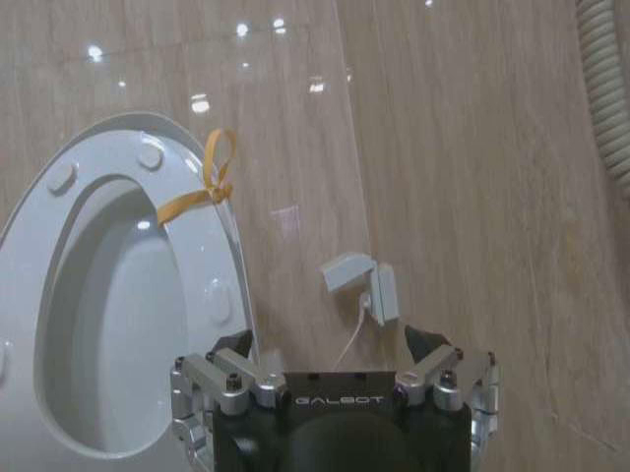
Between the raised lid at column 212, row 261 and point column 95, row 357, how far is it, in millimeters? 250 mm
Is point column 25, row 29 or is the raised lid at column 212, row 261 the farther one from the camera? Point column 25, row 29
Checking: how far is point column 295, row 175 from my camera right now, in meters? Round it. 0.81 m
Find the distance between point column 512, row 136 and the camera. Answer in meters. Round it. 0.32 m
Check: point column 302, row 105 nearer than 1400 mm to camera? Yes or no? Yes
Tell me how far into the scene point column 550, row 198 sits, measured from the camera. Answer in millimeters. 286 mm
